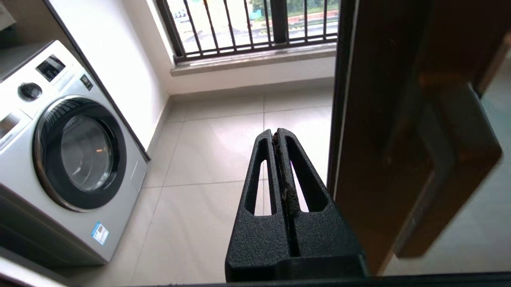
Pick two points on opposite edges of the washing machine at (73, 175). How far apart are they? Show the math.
Physical size ≈ 96.0 cm
Endpoints: (73, 56), (73, 266)
Size in pixels = 266 - 56 = 210 px
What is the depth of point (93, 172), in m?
1.182
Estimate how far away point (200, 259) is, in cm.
120.2
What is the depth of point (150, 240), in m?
1.313
